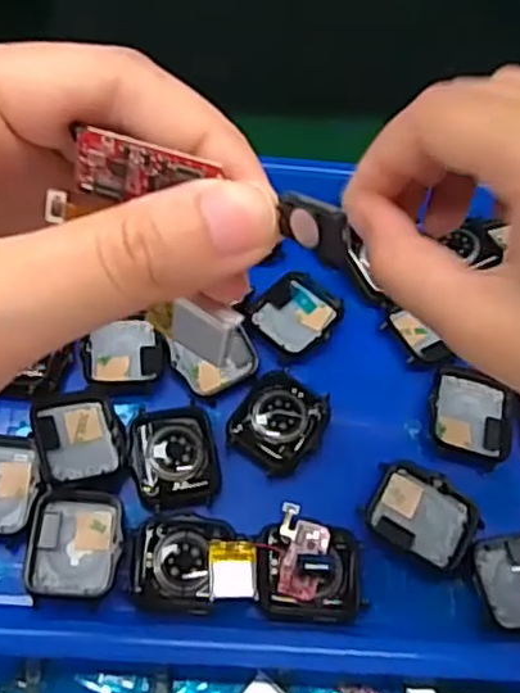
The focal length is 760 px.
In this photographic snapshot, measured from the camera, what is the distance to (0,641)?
293mm

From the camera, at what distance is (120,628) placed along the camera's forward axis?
1.013 feet

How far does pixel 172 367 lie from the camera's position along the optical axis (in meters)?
0.35

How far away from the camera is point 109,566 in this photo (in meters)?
0.31

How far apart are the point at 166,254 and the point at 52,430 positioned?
22.6 cm

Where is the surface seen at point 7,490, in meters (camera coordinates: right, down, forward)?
(-0.109, 0.061, 0.328)

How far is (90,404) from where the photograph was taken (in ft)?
1.13

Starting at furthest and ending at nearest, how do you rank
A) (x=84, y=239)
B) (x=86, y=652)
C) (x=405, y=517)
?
(x=405, y=517), (x=86, y=652), (x=84, y=239)

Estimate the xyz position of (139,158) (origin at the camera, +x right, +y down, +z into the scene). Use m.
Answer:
(-0.022, -0.034, 0.131)

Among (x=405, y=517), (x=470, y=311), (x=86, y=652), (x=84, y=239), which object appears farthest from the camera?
(x=405, y=517)

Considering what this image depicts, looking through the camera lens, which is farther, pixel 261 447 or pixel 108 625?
pixel 261 447

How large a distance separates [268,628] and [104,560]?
71mm

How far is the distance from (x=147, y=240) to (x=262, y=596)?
22.4 centimetres

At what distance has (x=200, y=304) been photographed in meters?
0.15

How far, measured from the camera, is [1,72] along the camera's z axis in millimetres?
123

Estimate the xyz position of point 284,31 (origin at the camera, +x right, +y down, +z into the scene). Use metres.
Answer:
(0.050, -0.647, 1.493)

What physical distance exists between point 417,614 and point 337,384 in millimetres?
100

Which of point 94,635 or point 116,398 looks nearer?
point 94,635

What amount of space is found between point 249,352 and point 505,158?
0.21 meters

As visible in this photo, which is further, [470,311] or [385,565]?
[385,565]

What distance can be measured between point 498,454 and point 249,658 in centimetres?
13.9

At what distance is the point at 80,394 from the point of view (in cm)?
33.9

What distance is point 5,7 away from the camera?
1112 mm
